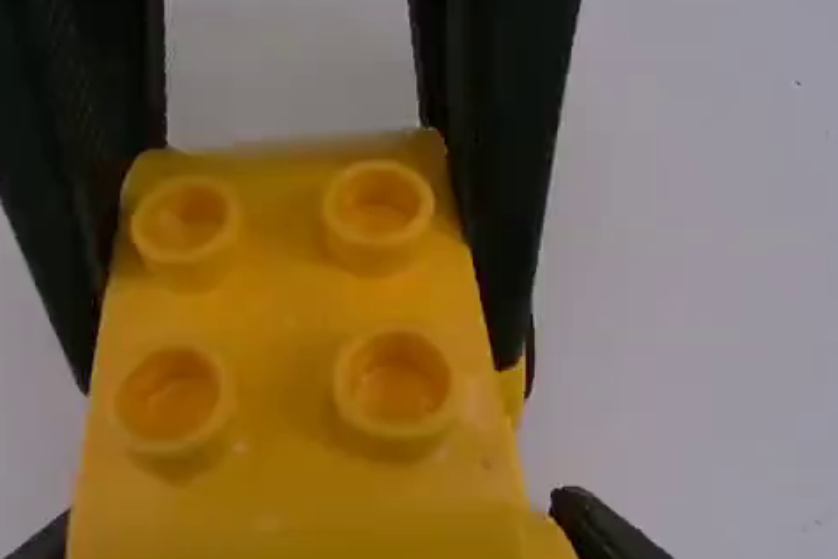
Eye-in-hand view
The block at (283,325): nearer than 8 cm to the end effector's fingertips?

yes

